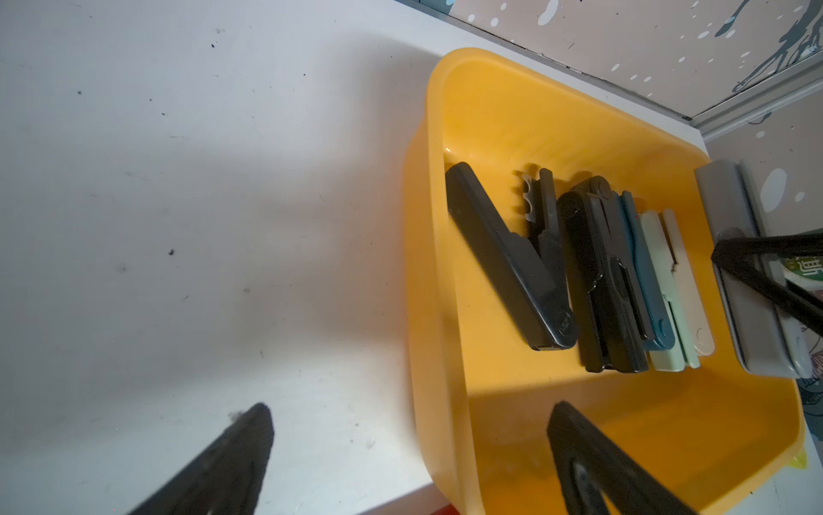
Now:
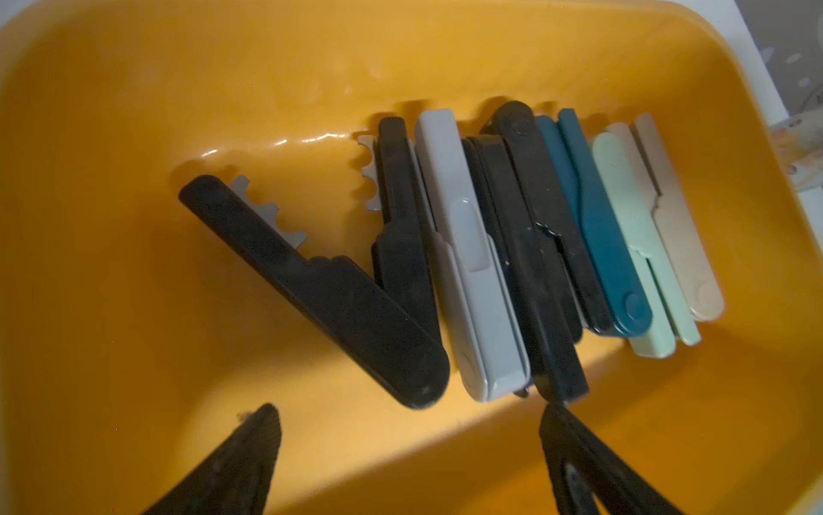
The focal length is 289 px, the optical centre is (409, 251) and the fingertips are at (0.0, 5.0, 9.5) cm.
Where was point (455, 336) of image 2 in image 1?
[577, 310]
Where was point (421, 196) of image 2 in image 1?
[558, 220]
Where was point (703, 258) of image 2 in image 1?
[701, 313]
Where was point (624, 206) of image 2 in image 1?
[658, 263]
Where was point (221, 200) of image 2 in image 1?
[475, 181]
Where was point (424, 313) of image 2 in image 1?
[563, 288]
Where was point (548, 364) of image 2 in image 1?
[625, 344]
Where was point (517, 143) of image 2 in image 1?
[605, 203]
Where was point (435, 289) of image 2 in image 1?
[566, 276]
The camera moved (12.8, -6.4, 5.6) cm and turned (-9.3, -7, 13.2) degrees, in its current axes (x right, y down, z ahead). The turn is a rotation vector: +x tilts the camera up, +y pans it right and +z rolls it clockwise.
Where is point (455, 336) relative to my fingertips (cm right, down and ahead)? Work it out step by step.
Match in image 1: (577, 310)
Lens distortion: small
Corrected for the turn = (577, 310) rotated by (9.3, 7, -13.2) degrees = (631, 219)
Parallax in x = 631 - 455 = 176 px
Pixels from centre = 631 - 409 = 222 px
Depth = (focal length * move right - pixels from centre * move ahead) / parallax = (289 * 12.8 - 222 * 5.6) / 176 = (3699.2 - 1243.2) / 176 = 2456 / 176 = 14.0 cm
Right of the camera: about 2.2 cm
Down from the camera: about 3.8 cm
Offset = (right, down, depth) - fingertips = (2.2, 3.8, 14.0) - (0.0, 5.0, 9.5) = (2.2, -1.2, 4.5) cm
Is that point where the fingertips would close? no
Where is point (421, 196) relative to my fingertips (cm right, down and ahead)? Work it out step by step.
Match in image 1: (558, 220)
Lens distortion: small
Corrected for the turn = (558, 220) rotated by (9.3, 7, -13.2) degrees = (595, 125)
Parallax in x = 595 - 421 = 174 px
Pixels from centre = 595 - 409 = 186 px
Depth = (focal length * move right - pixels from centre * move ahead) / parallax = (289 * 12.8 - 186 * 5.6) / 174 = (3699.2 - 1041.6) / 174 = 2657.6 / 174 = 15.3 cm
Right of the camera: about 0.6 cm
Down from the camera: about -2.7 cm
Offset = (right, down, depth) - fingertips = (0.6, -2.7, 15.3) - (0.0, 5.0, 9.5) = (0.6, -7.7, 5.8) cm
Is that point where the fingertips would close? no
